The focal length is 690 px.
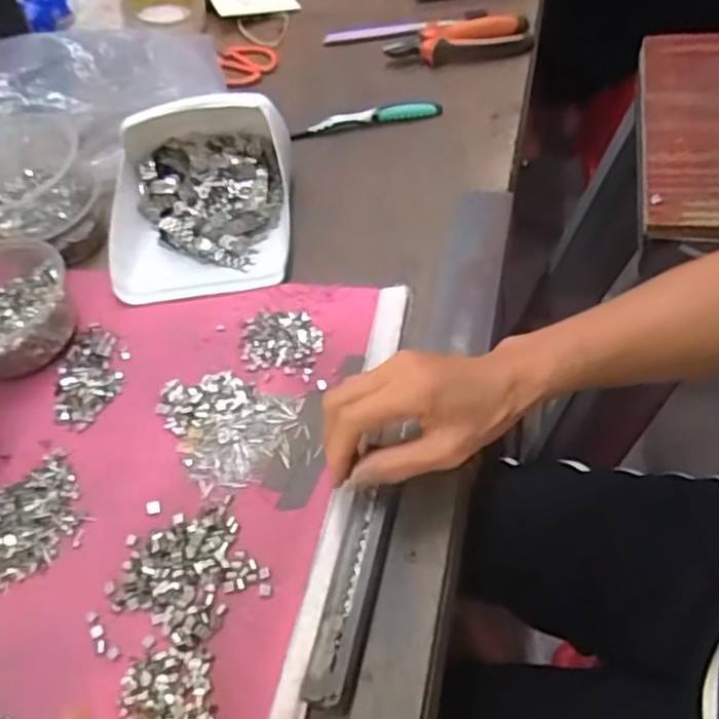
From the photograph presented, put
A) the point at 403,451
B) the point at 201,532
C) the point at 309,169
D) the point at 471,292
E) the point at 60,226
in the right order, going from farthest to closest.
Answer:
the point at 309,169
the point at 60,226
the point at 471,292
the point at 201,532
the point at 403,451

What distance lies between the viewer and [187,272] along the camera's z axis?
23.00 inches

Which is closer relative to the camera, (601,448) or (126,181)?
(126,181)

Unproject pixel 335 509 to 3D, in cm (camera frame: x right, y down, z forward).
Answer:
(-1.5, 9.2, 42.5)

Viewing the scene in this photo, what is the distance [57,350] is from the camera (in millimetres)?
543

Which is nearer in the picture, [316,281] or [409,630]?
[409,630]

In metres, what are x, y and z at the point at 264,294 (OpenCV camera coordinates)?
(-0.076, -0.052, 0.555)

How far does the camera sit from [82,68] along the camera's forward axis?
0.685m

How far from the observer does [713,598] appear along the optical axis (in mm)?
529

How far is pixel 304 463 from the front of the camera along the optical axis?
1.517 ft

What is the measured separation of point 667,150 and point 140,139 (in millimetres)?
488

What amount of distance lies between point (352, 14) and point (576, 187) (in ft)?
2.907

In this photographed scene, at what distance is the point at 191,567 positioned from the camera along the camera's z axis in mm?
427

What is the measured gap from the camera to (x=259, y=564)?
1.394 feet

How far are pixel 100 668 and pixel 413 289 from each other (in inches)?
13.08

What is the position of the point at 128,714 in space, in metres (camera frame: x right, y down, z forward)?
(-0.126, 0.193, 0.384)

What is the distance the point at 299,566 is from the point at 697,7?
1035mm

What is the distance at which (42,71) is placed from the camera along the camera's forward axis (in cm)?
65.3

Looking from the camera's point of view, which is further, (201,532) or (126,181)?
(126,181)

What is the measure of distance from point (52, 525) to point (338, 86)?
0.503 metres

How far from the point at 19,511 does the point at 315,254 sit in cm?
28.4

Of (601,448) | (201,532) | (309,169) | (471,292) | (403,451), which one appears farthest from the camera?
(601,448)

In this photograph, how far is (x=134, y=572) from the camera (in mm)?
432
